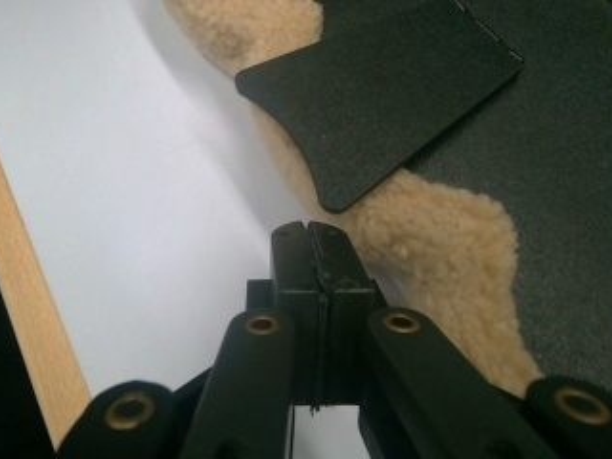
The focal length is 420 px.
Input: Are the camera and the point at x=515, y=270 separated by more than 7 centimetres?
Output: yes
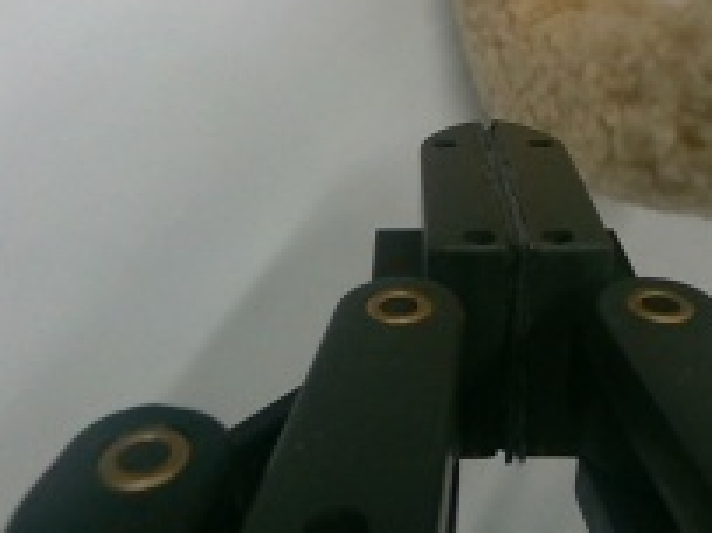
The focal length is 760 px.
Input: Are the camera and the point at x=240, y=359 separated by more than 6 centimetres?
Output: yes
